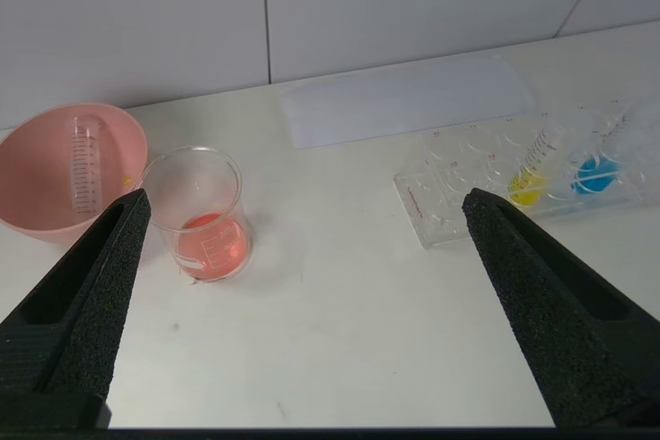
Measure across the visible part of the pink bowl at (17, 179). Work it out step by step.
Real span ≈ 14.9 cm
Opposite edges: (1, 222), (126, 112)
Span in the image = √((126 - 1)² + (222 - 112)²) = 167 px
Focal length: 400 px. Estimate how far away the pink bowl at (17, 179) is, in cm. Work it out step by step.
Depth = focal length × real span / span in the image = 400 × 14.9 / 167 = 35.7 cm
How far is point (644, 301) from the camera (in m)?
0.359
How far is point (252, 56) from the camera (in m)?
0.476
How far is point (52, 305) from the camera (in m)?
0.078
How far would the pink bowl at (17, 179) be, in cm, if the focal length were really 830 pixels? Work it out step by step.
Depth = focal length × real span / span in the image = 830 × 14.9 / 167 = 74.1 cm
